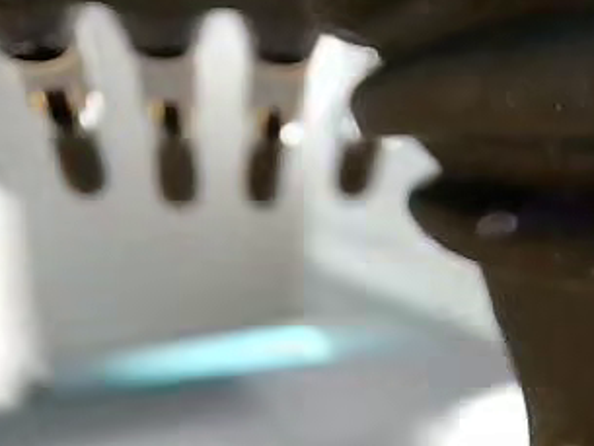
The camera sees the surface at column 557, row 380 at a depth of 3.1 inches.
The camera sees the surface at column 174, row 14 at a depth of 4.3 inches.
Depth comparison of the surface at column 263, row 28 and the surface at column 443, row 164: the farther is the surface at column 263, row 28.
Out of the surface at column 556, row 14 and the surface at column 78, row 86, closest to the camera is the surface at column 556, row 14.
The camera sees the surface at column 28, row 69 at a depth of 5.2 inches.
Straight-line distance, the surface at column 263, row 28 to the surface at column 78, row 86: 1.8 inches.
